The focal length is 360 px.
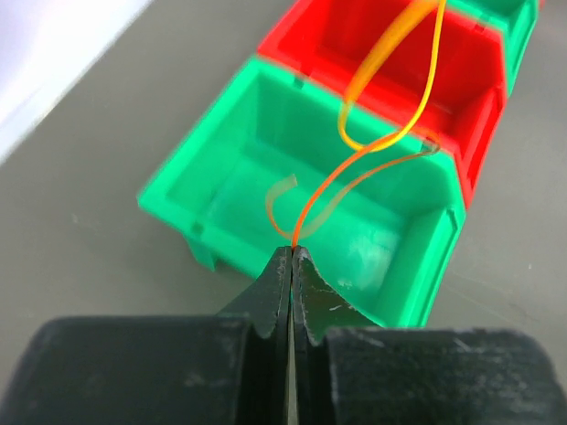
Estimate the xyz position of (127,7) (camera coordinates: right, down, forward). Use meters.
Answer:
(-0.148, -0.194, 0.337)

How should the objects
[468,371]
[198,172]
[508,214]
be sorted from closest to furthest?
[468,371] → [198,172] → [508,214]

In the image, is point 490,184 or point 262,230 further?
point 490,184

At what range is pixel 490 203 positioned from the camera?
0.298m

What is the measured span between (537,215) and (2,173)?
427 millimetres

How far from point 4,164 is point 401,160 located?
0.941 ft

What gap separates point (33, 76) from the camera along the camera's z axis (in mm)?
298

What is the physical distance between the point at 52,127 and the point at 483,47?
337mm

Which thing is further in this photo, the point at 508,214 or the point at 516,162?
the point at 516,162

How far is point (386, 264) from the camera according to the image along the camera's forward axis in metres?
0.266

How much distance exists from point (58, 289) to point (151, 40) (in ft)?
0.738

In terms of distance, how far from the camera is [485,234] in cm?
28.7

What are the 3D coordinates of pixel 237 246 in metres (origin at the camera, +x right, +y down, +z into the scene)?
(-0.023, 0.017, 0.182)

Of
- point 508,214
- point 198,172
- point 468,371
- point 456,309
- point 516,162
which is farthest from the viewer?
point 516,162

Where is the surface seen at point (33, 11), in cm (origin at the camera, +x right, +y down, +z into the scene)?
(-19.5, -15.7, 27.9)

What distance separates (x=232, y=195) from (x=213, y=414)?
0.812 ft

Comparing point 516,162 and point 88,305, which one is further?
point 516,162

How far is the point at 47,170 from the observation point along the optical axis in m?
0.269

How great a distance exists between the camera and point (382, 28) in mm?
289

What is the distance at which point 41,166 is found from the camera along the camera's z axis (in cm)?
26.9

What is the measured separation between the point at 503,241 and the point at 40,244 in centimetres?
35.1

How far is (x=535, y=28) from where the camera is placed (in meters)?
0.382

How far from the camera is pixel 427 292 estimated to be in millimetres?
226
